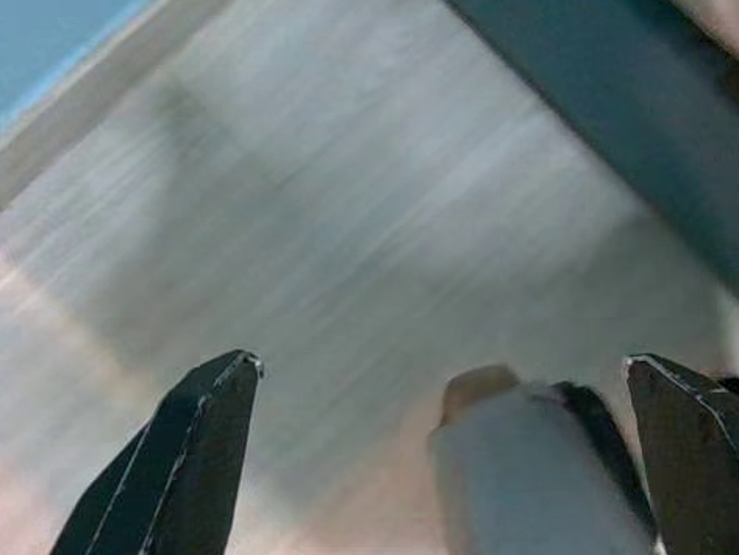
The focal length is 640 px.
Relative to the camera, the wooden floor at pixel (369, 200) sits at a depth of 0.633 m.
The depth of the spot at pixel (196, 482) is 0.081 m.
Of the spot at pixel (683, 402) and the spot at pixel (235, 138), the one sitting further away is the spot at pixel (235, 138).
